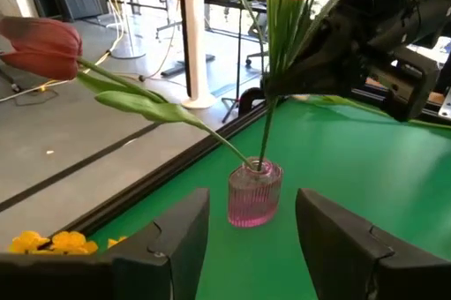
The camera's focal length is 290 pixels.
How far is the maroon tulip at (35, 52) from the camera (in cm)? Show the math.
Physical size ≈ 3.3 cm
Endpoints: (31, 72), (44, 19)
Apparent size = √((44 - 31)² + (72 - 19)²) = 55 px
Distance from the camera = focal length × physical size / apparent size = 290 × 3.3 / 55 = 17.4 cm
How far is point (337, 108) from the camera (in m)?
0.626
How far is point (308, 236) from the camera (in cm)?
10.0
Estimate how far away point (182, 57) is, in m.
3.239
